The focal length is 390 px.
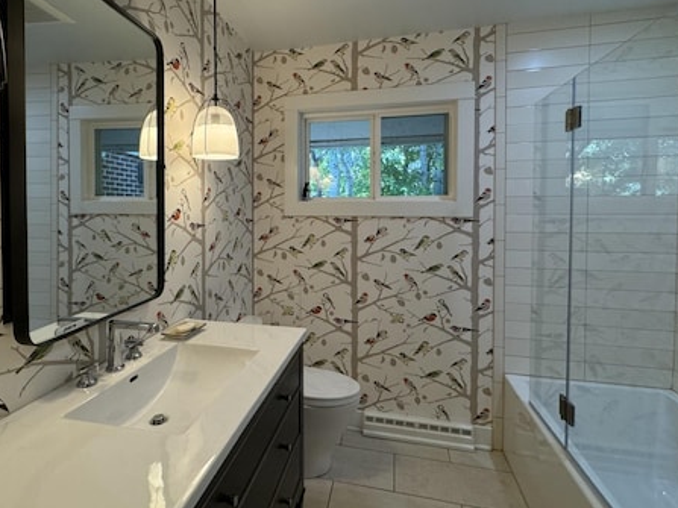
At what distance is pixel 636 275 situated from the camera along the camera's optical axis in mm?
2107

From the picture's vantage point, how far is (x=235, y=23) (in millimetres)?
1986

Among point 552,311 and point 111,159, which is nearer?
point 111,159

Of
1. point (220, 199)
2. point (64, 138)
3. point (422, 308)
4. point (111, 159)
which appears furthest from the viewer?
point (422, 308)

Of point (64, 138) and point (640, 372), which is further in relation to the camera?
point (640, 372)

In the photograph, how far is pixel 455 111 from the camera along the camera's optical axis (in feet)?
7.72

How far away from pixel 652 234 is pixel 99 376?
2.42 meters

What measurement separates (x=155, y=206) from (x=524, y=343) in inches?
82.6

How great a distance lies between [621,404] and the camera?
2.18m

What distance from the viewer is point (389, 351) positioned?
97.9 inches

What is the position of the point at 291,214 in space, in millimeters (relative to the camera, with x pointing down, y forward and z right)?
(-263, 2462, -320)

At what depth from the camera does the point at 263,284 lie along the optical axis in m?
2.54

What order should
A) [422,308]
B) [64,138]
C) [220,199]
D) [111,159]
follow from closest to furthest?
1. [64,138]
2. [111,159]
3. [220,199]
4. [422,308]

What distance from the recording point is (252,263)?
2.52m

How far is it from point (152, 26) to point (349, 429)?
2410 millimetres

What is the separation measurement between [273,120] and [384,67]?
75 centimetres

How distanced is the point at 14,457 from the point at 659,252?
8.40 ft

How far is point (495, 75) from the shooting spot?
2.25 meters

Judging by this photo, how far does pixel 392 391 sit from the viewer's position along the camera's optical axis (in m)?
2.51

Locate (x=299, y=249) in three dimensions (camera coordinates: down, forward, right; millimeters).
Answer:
(-41, 2488, -273)

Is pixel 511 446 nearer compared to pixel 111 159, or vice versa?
pixel 111 159

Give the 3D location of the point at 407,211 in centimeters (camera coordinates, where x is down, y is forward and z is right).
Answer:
(-27, 238, 38)

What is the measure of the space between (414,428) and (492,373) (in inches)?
21.7
